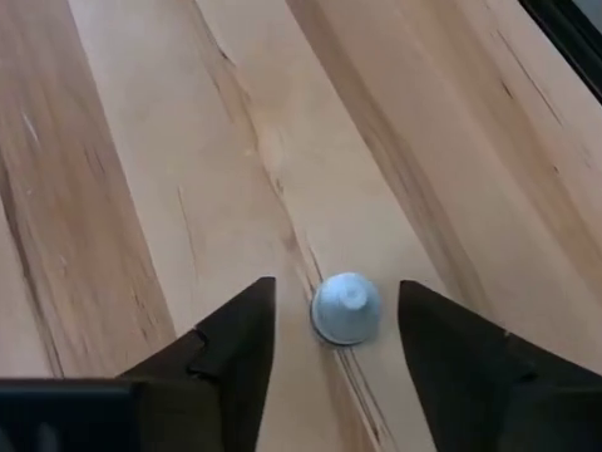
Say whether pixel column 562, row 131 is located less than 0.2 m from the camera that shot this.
Yes
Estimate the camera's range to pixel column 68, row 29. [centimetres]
17.6 cm from the camera.
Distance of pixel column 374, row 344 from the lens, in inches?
I'd say 5.1 in.
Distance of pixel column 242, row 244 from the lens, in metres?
0.142 m or so.
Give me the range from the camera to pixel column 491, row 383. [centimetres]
Somewhere near 6.4 cm.
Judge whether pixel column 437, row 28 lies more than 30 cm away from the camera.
No
